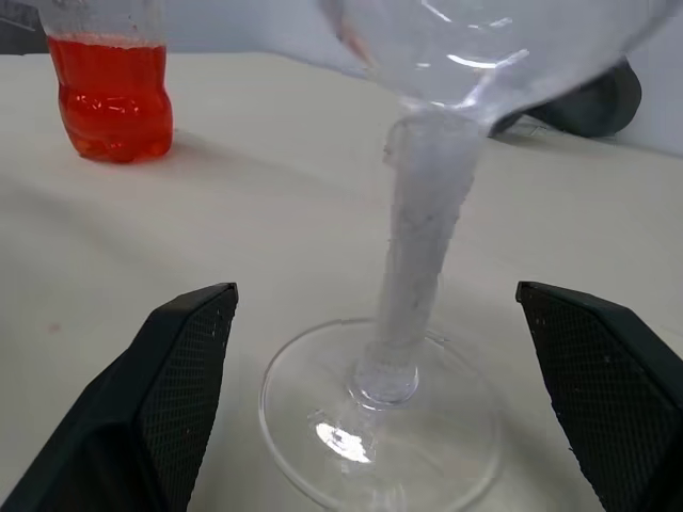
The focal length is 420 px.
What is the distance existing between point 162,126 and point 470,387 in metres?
0.222

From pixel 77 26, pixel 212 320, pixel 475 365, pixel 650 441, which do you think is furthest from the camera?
pixel 77 26

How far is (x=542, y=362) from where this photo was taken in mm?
90

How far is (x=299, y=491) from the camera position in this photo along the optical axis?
92 mm

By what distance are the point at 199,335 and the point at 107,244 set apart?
0.110 meters

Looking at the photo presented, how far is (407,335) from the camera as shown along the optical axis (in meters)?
0.097

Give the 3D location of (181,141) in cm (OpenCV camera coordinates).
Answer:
(-10.3, -7.9, 28.1)

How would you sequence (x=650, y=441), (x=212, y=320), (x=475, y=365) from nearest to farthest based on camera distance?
(x=650, y=441)
(x=212, y=320)
(x=475, y=365)

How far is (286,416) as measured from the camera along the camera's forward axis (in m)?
0.109

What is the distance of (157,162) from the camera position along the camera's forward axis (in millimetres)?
247

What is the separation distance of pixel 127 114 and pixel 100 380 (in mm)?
207

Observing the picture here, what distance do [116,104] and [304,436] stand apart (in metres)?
0.207

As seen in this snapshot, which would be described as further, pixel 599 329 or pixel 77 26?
pixel 77 26

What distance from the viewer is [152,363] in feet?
0.203

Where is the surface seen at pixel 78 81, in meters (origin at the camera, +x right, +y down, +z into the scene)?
(-0.134, -0.093, 0.216)

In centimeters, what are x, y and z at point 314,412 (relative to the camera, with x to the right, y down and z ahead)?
(-0.5, 4.2, 11.1)

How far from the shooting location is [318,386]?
0.387 feet

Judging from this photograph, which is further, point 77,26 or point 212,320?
point 77,26

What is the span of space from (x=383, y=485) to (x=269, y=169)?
7.94 inches

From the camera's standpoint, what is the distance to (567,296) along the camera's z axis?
0.271 ft

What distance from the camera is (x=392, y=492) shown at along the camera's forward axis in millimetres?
97

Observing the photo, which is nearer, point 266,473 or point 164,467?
point 164,467
